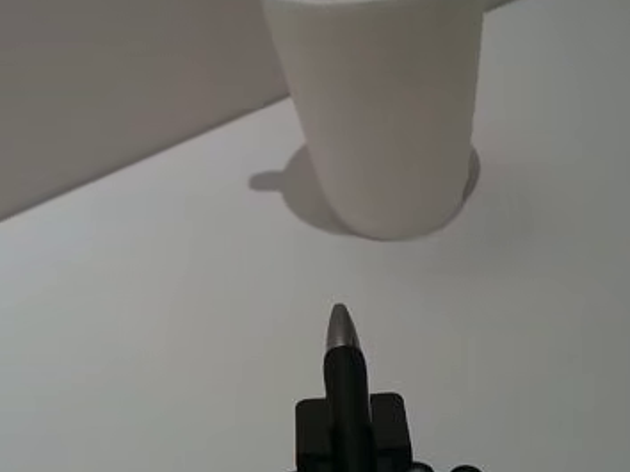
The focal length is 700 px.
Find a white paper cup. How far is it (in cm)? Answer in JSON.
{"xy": [381, 56], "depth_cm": 22.4}
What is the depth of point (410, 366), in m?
0.237
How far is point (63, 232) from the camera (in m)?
0.308
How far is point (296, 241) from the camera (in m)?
0.289
